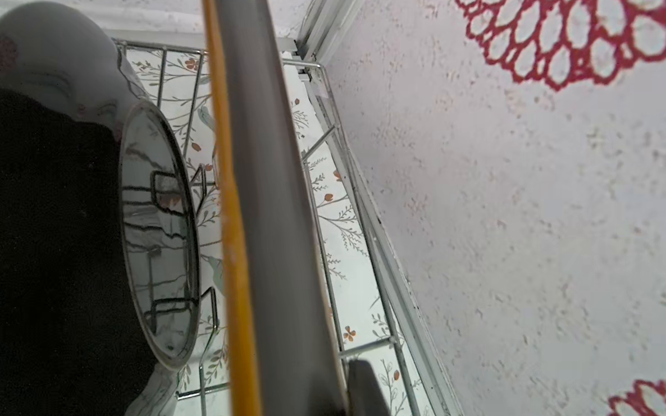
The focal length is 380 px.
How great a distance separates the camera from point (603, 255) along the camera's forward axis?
28.8cm

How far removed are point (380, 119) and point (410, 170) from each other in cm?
7.4

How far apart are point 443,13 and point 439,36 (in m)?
0.021

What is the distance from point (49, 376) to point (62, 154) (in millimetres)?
67

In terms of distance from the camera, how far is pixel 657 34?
0.233 meters

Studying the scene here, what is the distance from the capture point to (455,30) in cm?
35.1

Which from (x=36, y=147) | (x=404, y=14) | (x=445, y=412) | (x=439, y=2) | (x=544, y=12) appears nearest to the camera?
(x=36, y=147)

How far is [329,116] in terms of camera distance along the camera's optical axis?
0.463 m

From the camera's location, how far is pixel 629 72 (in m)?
0.250

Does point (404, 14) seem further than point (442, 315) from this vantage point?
No

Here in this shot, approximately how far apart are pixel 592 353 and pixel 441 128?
0.715ft

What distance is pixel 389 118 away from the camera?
17.63 inches

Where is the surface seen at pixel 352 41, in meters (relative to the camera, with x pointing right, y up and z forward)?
(0.026, 0.205, 0.474)

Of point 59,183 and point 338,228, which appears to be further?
point 338,228

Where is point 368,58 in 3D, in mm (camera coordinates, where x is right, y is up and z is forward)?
(44, 177, 458)

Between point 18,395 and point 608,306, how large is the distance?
13.68 inches

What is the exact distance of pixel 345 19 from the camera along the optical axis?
46.7cm

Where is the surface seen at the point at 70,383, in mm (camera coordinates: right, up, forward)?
(-85, -52, 126)

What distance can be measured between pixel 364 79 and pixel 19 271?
0.420m

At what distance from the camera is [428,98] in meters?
0.393

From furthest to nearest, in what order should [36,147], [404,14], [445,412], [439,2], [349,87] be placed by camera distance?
[349,87] → [445,412] → [404,14] → [439,2] → [36,147]

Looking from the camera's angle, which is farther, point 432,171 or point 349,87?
point 349,87

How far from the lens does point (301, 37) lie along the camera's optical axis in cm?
51.2
